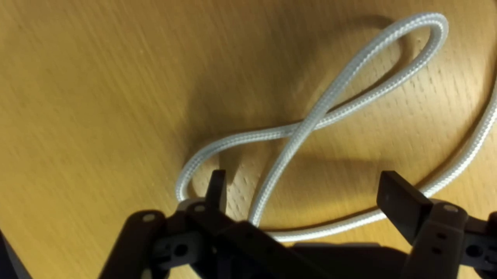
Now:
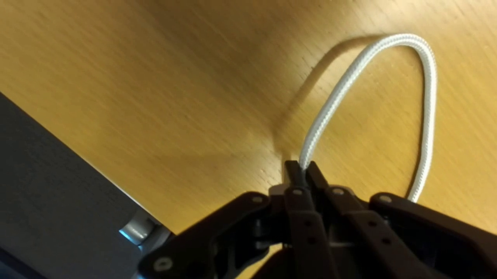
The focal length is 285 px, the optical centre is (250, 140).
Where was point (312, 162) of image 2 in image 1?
on the gripper
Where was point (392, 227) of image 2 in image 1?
on the gripper
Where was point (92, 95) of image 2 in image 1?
out of view
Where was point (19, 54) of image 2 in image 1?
out of view
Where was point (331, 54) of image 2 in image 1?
out of view
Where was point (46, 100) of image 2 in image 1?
out of view
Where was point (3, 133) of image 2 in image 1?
out of view
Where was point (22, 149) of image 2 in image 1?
out of view
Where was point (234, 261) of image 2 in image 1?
on the gripper
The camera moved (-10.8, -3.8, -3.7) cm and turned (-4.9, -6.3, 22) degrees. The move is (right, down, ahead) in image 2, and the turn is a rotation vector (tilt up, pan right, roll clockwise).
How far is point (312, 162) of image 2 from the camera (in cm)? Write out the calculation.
In image 1: it moves with the camera, so can't triangulate
Depth ≈ 16.4 cm
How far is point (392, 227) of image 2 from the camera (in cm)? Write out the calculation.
In image 1: it moves with the camera, so can't triangulate
Depth ≈ 11.5 cm
